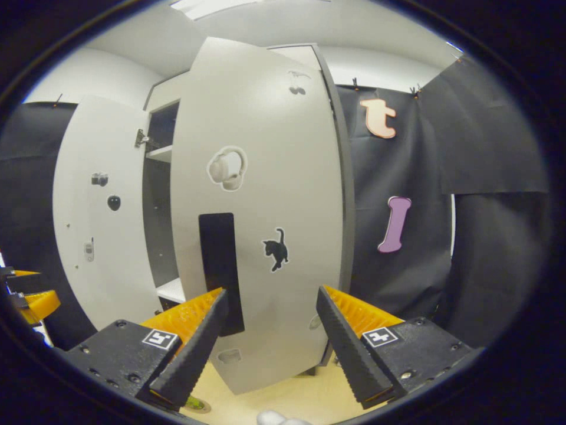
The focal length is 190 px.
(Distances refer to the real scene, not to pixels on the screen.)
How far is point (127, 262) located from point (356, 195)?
89.3 cm

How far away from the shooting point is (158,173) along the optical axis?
458mm

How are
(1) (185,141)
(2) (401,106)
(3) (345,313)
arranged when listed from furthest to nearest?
(2) (401,106) > (1) (185,141) > (3) (345,313)

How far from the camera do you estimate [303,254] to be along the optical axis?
0.268 m

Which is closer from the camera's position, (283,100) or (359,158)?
(283,100)

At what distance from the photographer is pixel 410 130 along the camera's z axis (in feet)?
2.428

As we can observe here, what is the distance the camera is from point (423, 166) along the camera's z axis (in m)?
0.738

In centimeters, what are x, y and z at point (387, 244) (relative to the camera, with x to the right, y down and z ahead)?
(50.2, 16.8, 79.4)

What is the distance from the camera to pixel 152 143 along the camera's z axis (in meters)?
0.413

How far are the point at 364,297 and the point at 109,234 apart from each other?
1.062 meters

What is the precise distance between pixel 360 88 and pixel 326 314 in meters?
1.182

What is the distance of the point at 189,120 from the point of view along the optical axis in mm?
184

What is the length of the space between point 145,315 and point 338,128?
0.679 meters

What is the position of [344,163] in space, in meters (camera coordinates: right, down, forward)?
(0.103, -0.091, 0.293)

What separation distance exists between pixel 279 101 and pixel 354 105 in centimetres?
80.9

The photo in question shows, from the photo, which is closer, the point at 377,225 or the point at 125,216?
the point at 125,216

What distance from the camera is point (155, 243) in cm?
44.3

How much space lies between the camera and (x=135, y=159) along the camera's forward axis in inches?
14.14

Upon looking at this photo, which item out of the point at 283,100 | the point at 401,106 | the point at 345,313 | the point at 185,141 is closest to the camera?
the point at 345,313

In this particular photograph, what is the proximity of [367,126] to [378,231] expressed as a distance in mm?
584

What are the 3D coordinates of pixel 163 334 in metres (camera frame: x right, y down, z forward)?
(-0.059, 0.070, 0.061)

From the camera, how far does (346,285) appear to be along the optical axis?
299 mm

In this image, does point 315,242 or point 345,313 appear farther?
point 315,242
